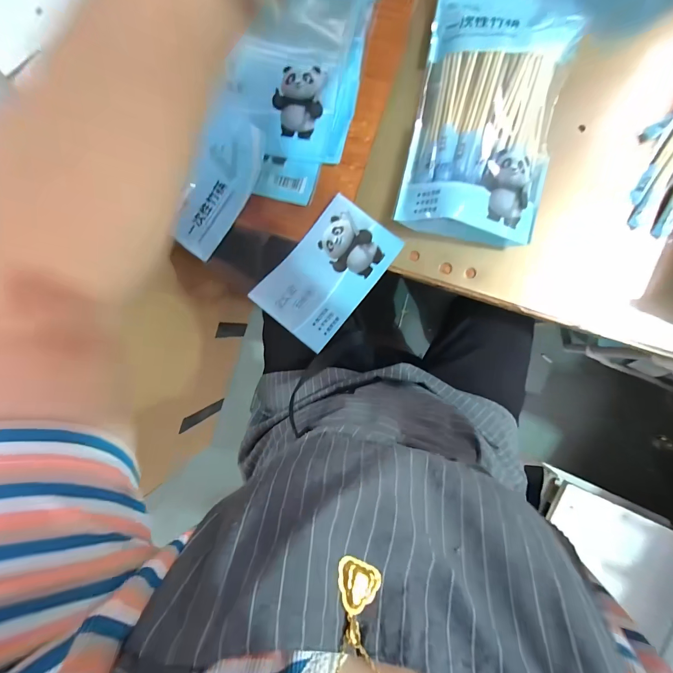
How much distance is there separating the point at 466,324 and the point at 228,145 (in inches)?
17.40

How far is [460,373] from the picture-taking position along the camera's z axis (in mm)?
531

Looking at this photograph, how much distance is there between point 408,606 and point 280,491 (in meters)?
0.090

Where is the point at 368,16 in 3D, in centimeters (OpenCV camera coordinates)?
(4.5, -44.5, 45.3)

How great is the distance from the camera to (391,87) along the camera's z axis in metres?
0.461

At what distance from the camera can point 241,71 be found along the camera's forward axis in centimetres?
45.1

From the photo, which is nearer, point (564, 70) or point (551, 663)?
point (551, 663)

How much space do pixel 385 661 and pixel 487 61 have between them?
1.926 ft

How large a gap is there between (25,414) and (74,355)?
0.039 metres

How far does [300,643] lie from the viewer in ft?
0.455

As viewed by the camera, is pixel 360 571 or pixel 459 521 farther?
pixel 459 521

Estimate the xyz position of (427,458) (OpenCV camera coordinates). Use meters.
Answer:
(0.065, 0.088, 0.234)

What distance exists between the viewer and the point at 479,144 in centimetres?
40.3

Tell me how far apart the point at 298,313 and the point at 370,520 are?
0.327 m

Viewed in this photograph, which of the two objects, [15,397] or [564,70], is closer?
[15,397]

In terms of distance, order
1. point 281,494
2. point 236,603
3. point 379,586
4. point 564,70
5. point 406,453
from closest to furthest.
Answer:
point 236,603, point 379,586, point 281,494, point 406,453, point 564,70

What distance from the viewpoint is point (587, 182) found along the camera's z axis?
1.630 ft

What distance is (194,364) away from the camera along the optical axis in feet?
2.466

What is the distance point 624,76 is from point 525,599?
0.608m

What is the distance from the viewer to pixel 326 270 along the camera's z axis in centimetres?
47.0

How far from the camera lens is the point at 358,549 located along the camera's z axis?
7.03 inches

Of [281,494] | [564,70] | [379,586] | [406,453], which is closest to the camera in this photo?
[379,586]

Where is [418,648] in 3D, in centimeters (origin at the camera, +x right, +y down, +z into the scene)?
(3.8, 14.4, 15.1)
